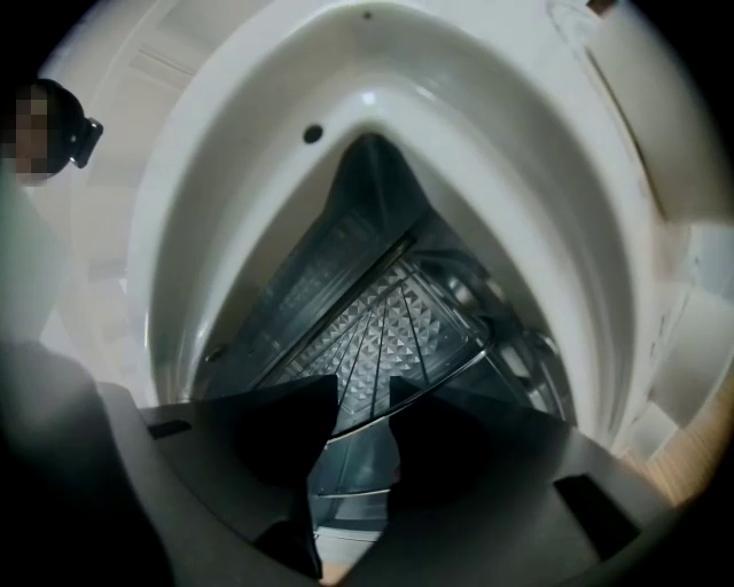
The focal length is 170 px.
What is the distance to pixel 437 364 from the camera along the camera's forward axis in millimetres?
275

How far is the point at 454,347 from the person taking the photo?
265 millimetres

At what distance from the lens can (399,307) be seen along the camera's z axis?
27.2 centimetres

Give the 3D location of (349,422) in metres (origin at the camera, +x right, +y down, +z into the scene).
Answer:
(-0.034, 0.283, 0.322)

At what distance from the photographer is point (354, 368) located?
310 millimetres

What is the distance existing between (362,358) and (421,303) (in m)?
0.143

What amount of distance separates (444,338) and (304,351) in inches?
10.27

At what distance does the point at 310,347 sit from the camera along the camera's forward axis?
31.9 cm

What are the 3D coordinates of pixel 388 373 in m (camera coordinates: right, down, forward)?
(0.043, 0.150, 0.298)

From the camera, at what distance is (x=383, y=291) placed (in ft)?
0.887

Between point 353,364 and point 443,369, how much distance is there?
16.1 cm

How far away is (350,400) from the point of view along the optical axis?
33.2cm

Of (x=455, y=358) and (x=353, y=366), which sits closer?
(x=455, y=358)

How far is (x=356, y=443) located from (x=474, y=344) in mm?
286

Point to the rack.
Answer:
[452, 368]

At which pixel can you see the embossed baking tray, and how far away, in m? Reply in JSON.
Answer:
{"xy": [384, 327], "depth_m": 0.282}

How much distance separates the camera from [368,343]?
0.294 m
